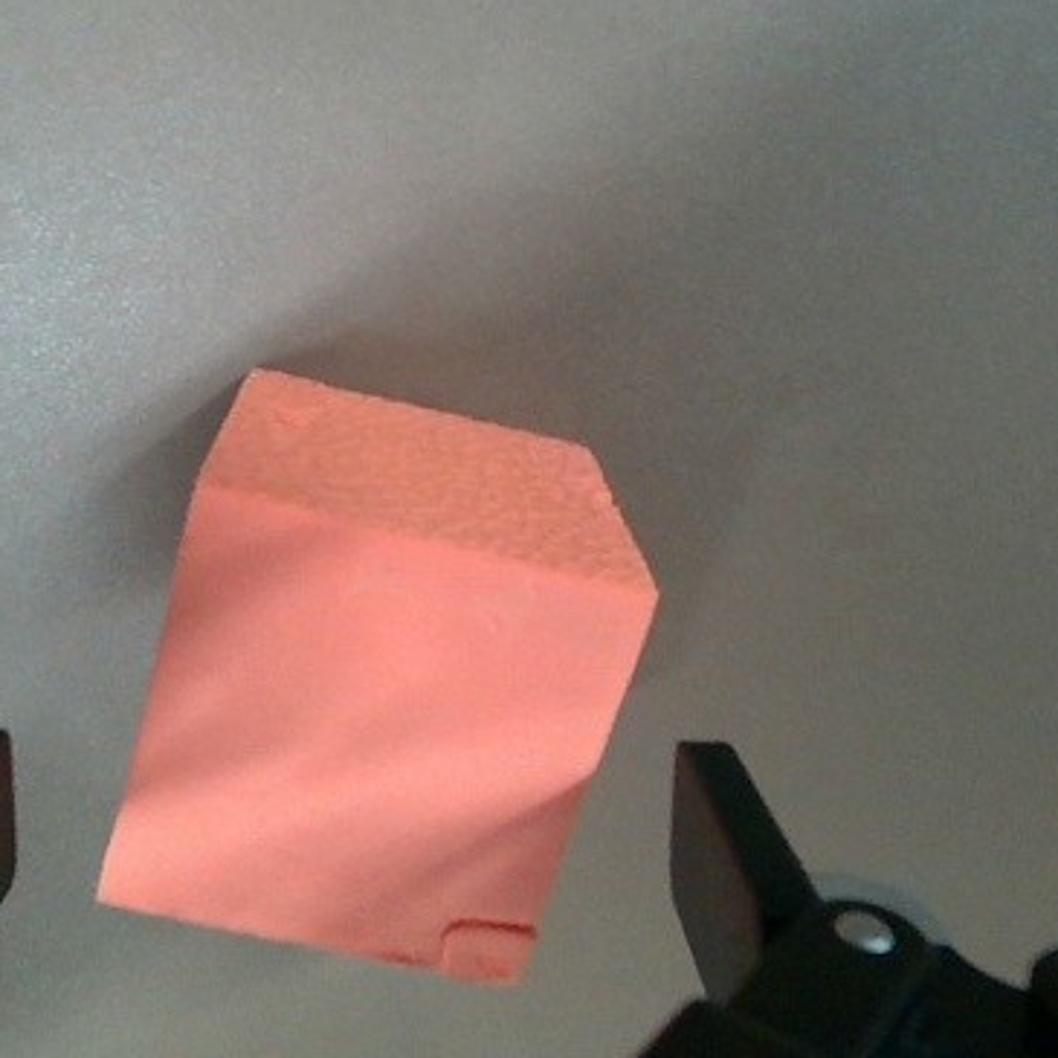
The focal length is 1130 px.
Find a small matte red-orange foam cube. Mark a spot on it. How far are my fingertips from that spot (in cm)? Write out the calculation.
Where the fingertips would meet: pixel (344, 799), depth ≈ 16.4 cm
Small matte red-orange foam cube: pixel (415, 595), depth ≈ 14.0 cm
Forward = object depth − fingertip depth = 14.0 − 16.4 = -2.4 cm
Right of the fingertips ≈ 1.0 cm
Down from the fingertips ≈ -3.5 cm
Total distance = √(forward² + right² + down²) = √((-2.4)² + 1.0² + (-3.5)²) = 4.4 cm
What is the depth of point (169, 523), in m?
0.200
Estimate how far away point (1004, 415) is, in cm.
19.8
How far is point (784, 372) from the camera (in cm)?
19.6
